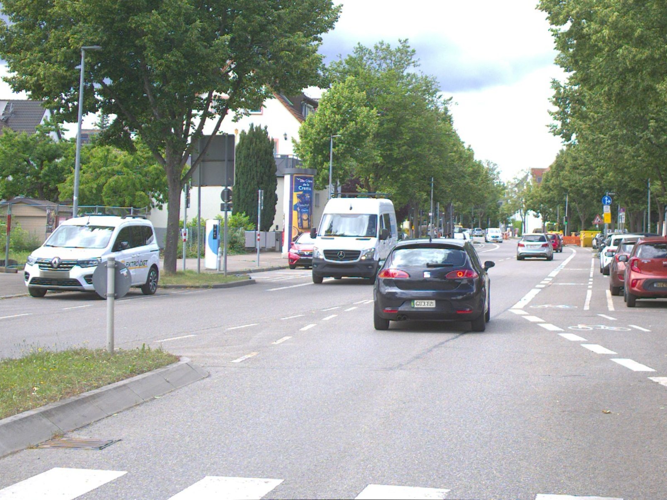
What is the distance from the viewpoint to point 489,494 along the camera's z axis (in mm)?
8394

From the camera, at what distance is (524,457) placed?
32.0 feet

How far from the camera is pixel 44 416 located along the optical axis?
10531 mm

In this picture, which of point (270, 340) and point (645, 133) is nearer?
point (270, 340)

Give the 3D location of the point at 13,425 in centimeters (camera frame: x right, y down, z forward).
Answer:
(-224, 122, 1003)

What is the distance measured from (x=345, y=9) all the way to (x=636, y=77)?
10087 millimetres

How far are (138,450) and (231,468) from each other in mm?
1181

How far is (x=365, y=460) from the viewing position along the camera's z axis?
9596mm

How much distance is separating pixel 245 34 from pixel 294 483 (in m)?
29.8

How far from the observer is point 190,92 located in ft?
121

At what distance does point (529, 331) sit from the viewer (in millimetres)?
22195

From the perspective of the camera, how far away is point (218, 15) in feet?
123

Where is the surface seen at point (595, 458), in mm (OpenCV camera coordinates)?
(1783, 1405, 9693)

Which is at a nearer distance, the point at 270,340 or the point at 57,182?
the point at 270,340

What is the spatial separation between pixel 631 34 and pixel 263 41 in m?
13.3

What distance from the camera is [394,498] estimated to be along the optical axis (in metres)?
8.24

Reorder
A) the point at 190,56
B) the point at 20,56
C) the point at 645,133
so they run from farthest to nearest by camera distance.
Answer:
the point at 645,133, the point at 20,56, the point at 190,56

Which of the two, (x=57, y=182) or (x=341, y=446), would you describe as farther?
(x=57, y=182)

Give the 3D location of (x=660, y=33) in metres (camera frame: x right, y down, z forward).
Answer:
(6.89, -4.52, 30.02)

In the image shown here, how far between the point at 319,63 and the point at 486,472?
28.9m

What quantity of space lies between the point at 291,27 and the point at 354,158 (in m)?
35.7

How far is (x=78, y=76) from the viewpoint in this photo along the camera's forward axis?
3766 cm

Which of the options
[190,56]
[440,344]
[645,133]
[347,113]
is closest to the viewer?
[440,344]
